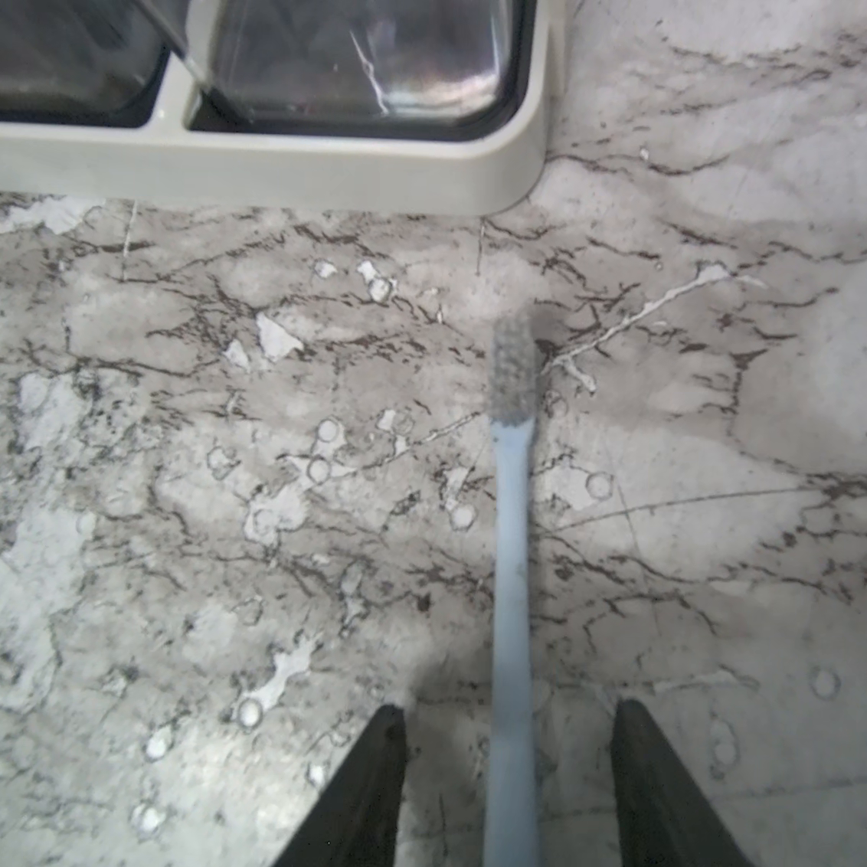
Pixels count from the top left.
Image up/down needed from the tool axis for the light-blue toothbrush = down
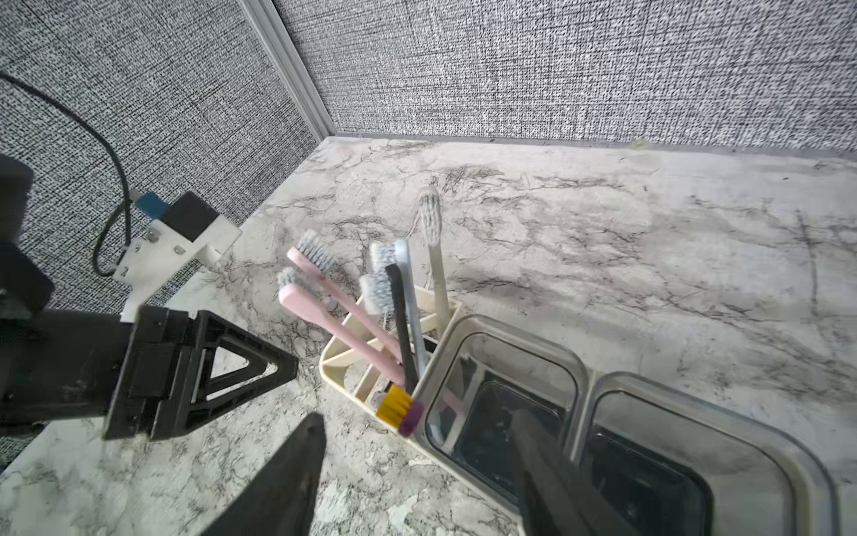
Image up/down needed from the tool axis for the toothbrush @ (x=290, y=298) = up
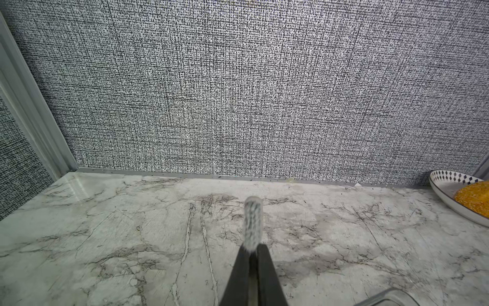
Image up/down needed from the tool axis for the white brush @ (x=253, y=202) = up
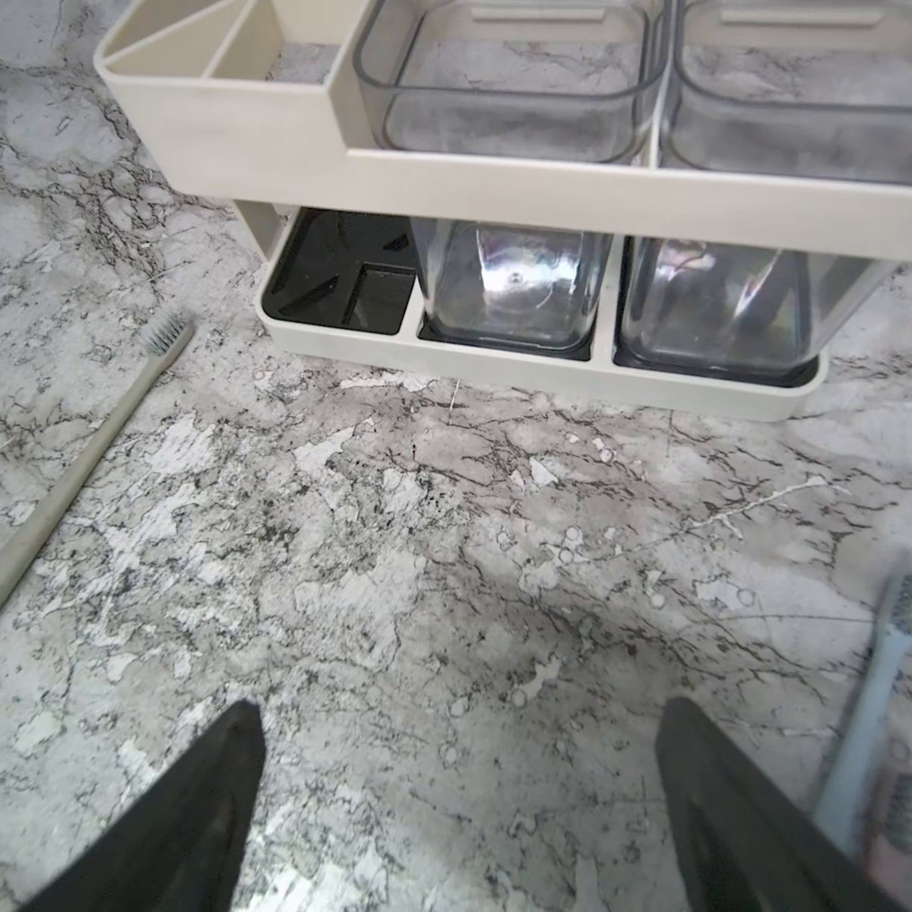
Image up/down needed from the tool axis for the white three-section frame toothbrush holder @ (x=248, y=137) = up
